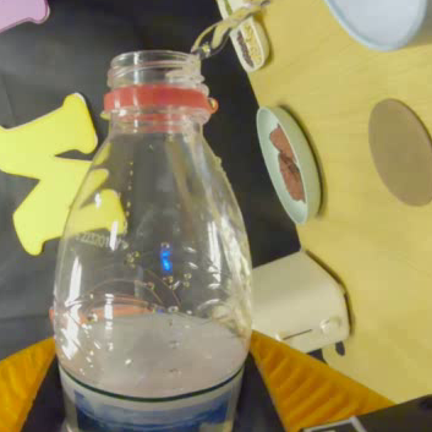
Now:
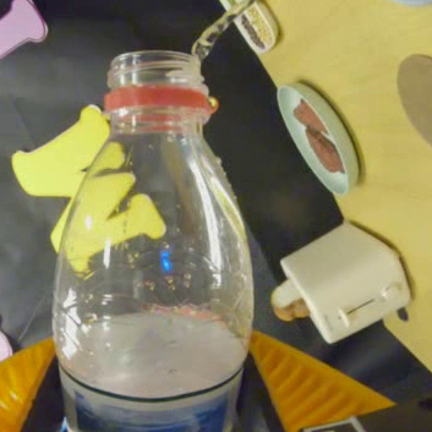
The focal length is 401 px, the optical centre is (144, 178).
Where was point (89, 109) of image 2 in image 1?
[74, 96]
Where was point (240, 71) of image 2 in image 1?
[228, 84]
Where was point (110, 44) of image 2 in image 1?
[108, 37]
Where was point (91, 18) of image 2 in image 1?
[93, 9]
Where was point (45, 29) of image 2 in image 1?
[47, 12]
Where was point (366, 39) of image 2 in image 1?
[348, 75]
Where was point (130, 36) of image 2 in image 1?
[128, 32]
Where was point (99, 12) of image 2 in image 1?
[102, 4]
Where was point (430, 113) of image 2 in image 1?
[394, 158]
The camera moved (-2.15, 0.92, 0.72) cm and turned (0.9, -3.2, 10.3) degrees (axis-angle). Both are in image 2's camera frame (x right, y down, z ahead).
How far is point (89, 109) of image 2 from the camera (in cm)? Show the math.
Match in image 1: (74, 96)
Lens distortion: too large to triangulate
Depth ≈ 88.9 cm
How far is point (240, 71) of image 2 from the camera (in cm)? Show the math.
Match in image 1: (228, 84)
Lens distortion: too large to triangulate
Depth ≈ 78.5 cm
